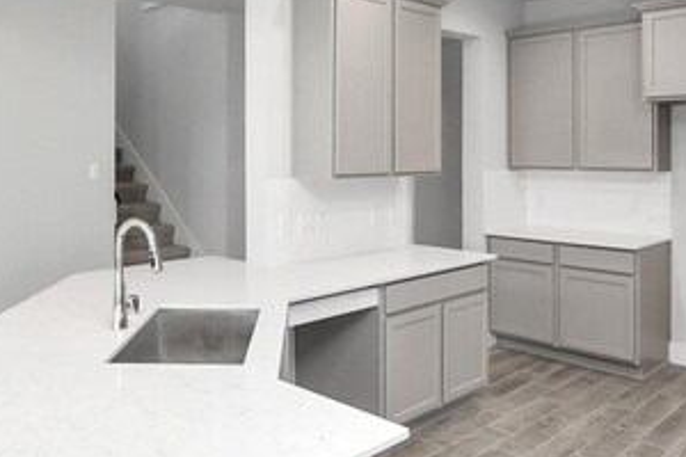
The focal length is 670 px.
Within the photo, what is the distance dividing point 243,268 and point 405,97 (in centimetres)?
132

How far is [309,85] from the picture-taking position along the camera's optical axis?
3453mm

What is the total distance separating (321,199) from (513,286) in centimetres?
190

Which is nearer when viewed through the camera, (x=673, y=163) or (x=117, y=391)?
(x=117, y=391)

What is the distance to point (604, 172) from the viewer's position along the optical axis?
5.19 m

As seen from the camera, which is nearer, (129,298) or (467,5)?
(129,298)

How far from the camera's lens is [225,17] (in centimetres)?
584

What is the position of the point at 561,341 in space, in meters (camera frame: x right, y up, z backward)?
(1.45, -0.74, -4.82)

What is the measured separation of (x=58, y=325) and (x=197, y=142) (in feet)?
13.5

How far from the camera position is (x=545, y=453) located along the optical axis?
3496 millimetres

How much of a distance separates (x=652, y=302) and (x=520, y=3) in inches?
96.9

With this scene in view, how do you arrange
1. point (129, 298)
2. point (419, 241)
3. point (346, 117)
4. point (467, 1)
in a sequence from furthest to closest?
1. point (419, 241)
2. point (467, 1)
3. point (346, 117)
4. point (129, 298)

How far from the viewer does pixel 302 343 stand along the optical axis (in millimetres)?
3684

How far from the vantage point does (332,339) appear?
354 centimetres

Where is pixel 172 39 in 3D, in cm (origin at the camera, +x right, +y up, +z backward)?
(-169, 187, -635)

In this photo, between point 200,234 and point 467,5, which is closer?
point 467,5

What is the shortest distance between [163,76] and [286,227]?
358 cm

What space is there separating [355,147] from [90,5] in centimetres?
234

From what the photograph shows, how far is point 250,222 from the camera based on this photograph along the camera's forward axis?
3554mm

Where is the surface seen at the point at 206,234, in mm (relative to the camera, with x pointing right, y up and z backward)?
(-1282, -40, -6176)

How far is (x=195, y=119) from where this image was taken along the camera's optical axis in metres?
6.20

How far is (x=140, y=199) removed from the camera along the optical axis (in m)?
6.57

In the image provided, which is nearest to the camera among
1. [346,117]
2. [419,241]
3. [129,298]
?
[129,298]
